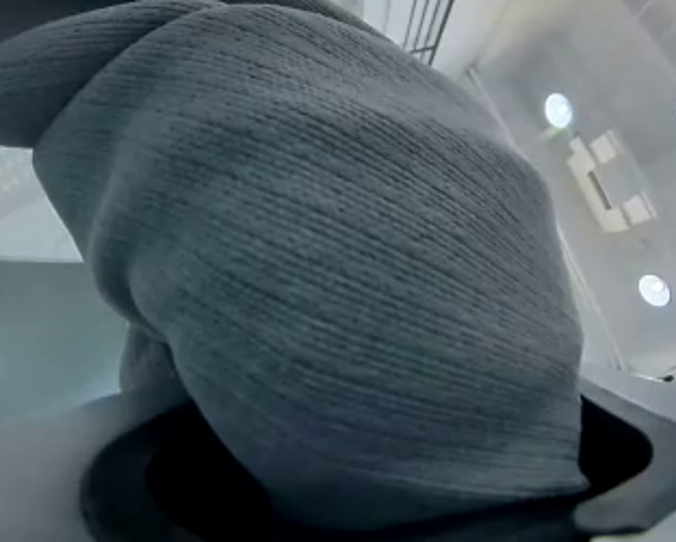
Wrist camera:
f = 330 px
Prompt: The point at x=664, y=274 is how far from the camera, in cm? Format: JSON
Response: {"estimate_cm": 343.6}

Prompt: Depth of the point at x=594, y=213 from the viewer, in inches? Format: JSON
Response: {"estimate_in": 163.8}

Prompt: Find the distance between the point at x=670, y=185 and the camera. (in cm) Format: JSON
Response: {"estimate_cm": 293.1}

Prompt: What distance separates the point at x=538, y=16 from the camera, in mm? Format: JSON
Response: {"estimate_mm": 3482}

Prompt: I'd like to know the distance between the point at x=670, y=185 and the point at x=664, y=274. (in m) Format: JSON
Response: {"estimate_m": 1.387}

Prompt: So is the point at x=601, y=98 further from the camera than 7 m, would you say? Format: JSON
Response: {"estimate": false}

